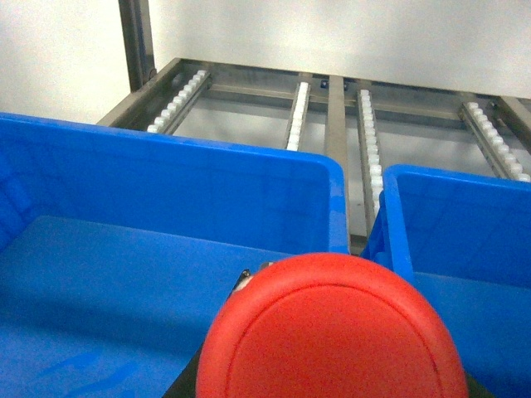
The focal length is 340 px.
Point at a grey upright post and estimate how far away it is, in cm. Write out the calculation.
Location: (137, 41)
Edge pixels: (124, 46), (152, 43)
Size in pixels = sqrt((152 - 124)^2 + (46 - 43)^2) = 28 px
Physical size ≈ 6.8 cm
Depth = focal length * physical size / size in pixels = 340 * 6.8 / 28 = 82.6 cm
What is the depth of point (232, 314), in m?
0.07
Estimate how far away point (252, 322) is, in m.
0.07
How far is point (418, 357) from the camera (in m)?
0.07
